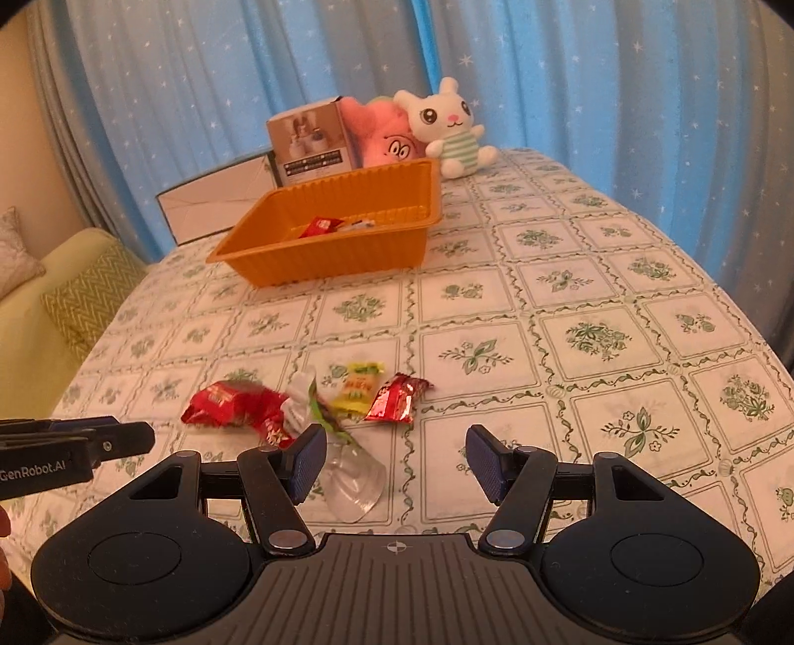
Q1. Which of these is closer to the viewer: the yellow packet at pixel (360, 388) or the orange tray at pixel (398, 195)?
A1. The yellow packet

